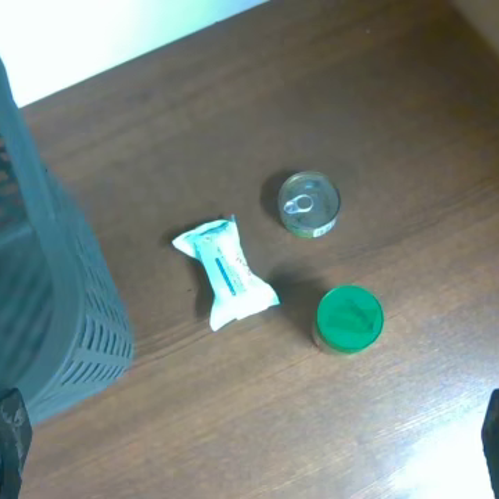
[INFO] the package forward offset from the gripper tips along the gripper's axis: 408 mm
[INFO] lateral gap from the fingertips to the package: 60 mm left
